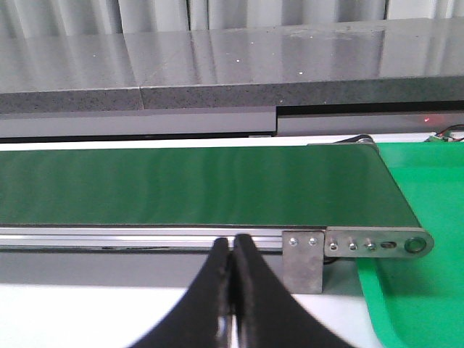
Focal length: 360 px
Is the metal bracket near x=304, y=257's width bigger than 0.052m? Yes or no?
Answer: no
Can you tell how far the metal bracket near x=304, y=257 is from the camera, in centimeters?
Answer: The metal bracket near x=304, y=257 is at a depth of 29.9cm.
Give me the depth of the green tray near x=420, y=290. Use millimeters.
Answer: The camera is separated from the green tray near x=420, y=290 by 309mm.
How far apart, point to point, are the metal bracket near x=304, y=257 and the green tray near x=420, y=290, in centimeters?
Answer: The Euclidean distance from the metal bracket near x=304, y=257 to the green tray near x=420, y=290 measures 10.5cm.
